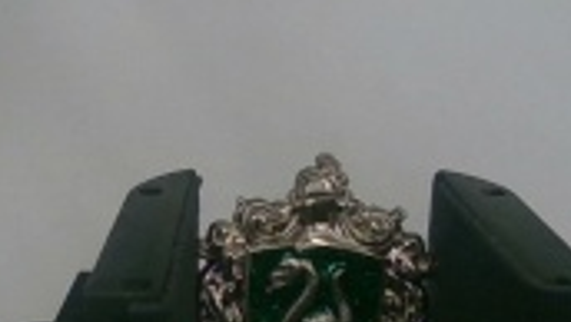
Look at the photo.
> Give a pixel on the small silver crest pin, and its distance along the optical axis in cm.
(307, 303), 8.3 centimeters
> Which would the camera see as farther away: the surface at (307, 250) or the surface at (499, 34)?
the surface at (499, 34)
